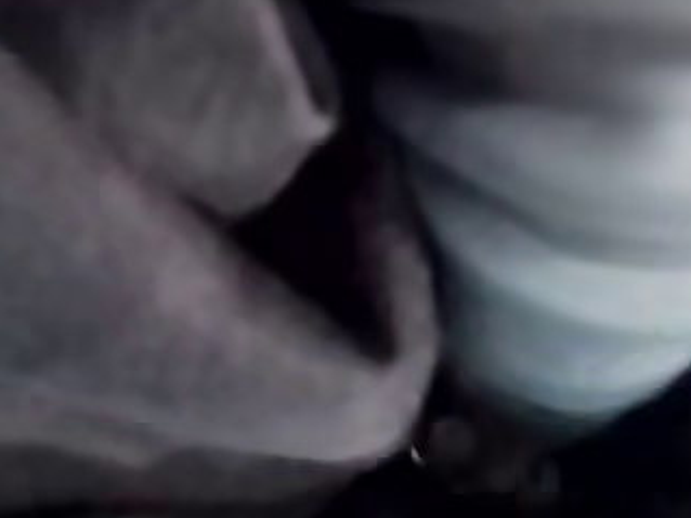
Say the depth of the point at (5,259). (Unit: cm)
5.1cm

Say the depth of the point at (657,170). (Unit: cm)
5.9cm

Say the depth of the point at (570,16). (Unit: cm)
5.2cm

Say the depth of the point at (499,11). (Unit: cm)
5.4cm

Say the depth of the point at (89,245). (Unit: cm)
5.4cm

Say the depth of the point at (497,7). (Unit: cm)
5.4cm

